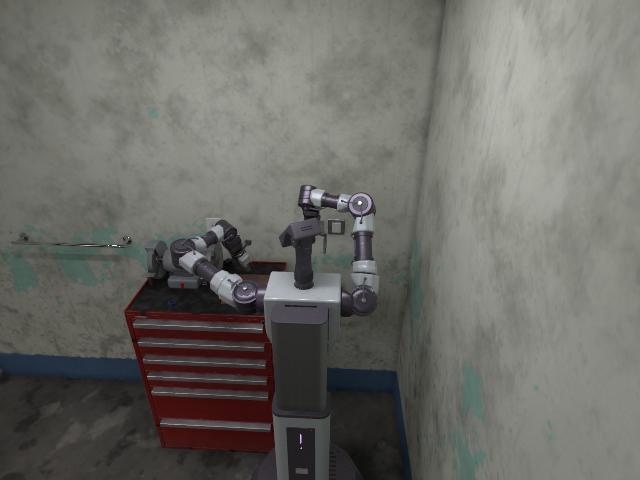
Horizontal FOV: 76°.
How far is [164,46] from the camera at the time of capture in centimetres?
173.6

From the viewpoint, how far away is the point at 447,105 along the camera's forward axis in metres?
1.531

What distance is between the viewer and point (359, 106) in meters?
1.812

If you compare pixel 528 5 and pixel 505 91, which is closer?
pixel 528 5

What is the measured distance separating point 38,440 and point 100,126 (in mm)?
1823

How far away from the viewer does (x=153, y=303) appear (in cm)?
191.3

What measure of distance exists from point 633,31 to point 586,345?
1.489 ft

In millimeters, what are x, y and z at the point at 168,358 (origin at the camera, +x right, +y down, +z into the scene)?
(-716, 560, 1948)

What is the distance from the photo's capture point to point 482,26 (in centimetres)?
117.0

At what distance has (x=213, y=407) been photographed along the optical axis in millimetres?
2126

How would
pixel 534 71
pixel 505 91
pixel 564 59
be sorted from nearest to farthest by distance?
pixel 564 59 → pixel 534 71 → pixel 505 91

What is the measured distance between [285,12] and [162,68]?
58.2 cm

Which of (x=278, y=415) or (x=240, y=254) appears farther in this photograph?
(x=240, y=254)

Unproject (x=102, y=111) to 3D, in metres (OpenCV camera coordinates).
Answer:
(-0.993, -0.587, 1.882)

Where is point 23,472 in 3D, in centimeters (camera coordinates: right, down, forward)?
(-157.3, 123.4, 218.7)

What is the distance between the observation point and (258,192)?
2034mm

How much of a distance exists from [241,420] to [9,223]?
1.618 m

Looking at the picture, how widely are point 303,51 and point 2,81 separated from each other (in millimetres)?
1357

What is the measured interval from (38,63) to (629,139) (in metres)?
2.154

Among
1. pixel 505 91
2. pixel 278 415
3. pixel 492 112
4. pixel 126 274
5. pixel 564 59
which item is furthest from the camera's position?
pixel 126 274

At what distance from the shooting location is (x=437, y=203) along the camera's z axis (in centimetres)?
163.8

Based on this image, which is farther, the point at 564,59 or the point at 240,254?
the point at 240,254

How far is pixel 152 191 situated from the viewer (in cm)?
206.2
